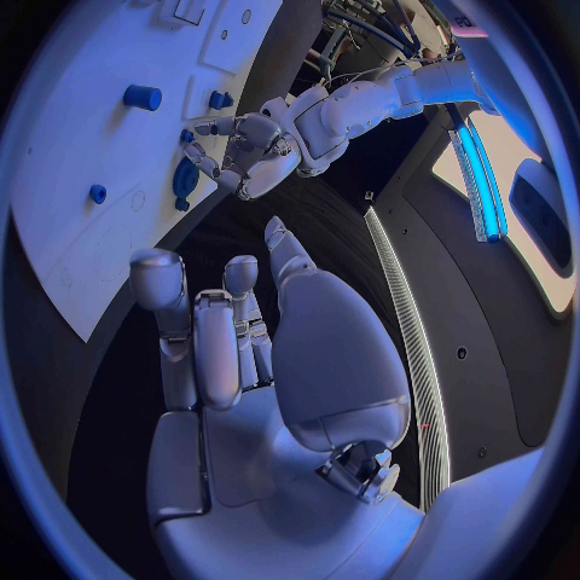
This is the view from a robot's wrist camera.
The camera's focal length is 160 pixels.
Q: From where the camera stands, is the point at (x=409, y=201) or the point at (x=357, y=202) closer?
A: The closer one is the point at (x=409, y=201).
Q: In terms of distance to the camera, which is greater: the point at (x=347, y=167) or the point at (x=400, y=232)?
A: Farther: the point at (x=347, y=167)
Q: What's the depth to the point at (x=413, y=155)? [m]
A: Depth: 1.72 metres.
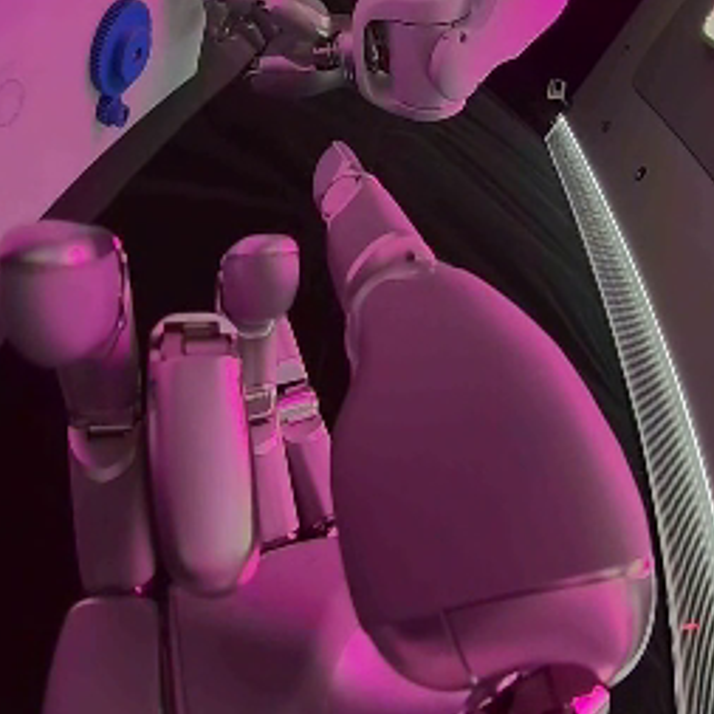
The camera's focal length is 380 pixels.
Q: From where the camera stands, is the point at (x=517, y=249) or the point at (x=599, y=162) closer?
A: The closer one is the point at (x=517, y=249).
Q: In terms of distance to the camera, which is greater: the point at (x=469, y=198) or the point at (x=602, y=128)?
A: Farther: the point at (x=602, y=128)
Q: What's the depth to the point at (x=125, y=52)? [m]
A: Depth: 0.20 metres.
